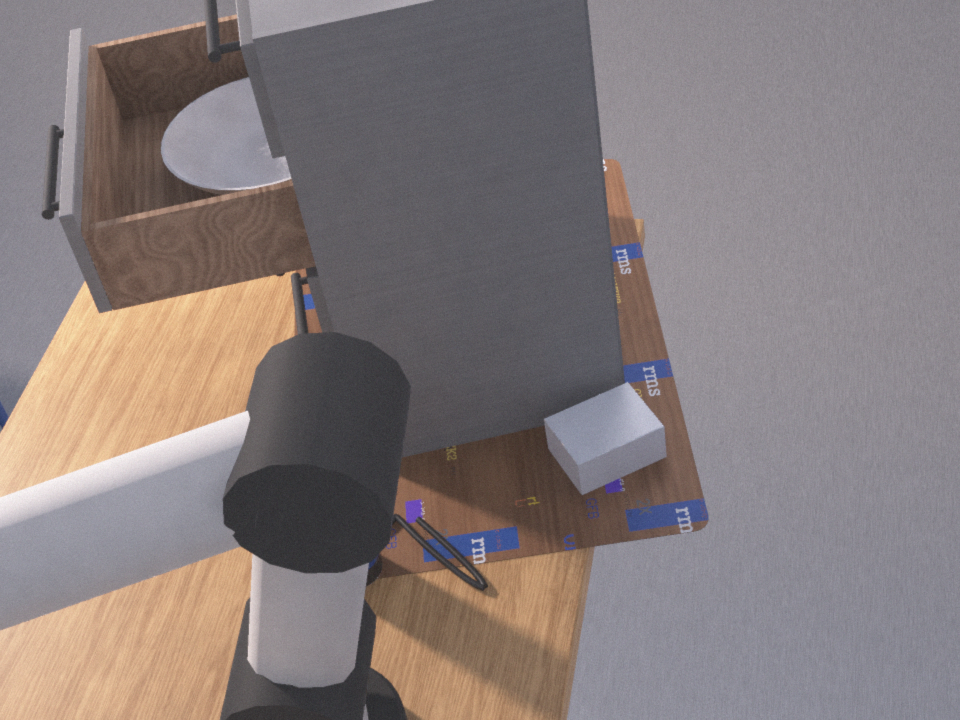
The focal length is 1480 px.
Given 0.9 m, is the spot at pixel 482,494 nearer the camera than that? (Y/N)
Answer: N
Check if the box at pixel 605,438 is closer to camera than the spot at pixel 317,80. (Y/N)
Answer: N
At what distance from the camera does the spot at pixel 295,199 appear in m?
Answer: 1.23 m
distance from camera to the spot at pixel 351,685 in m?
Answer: 1.10 m
